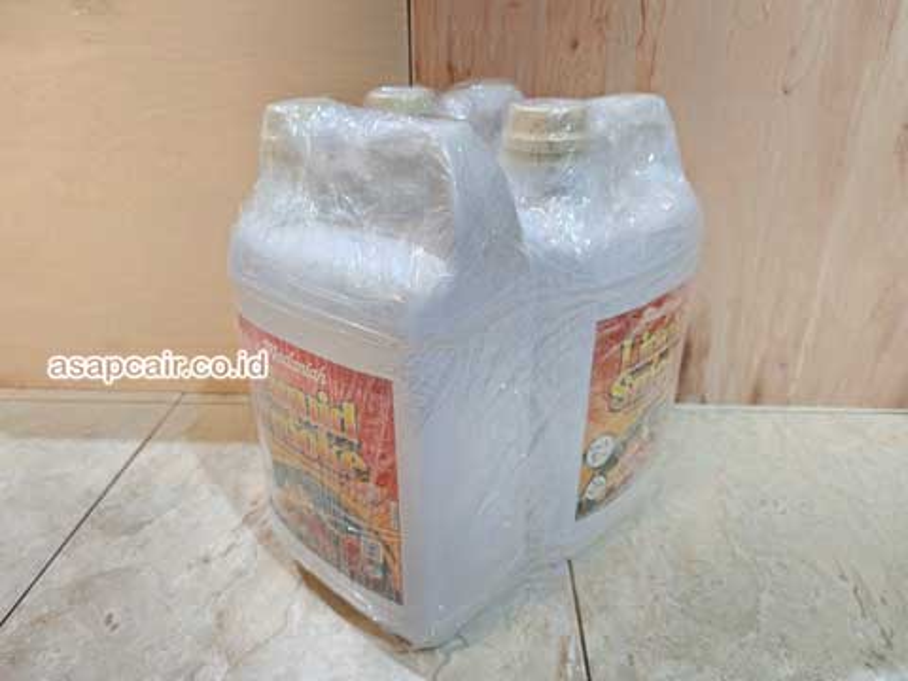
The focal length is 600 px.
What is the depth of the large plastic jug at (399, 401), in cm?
40.8
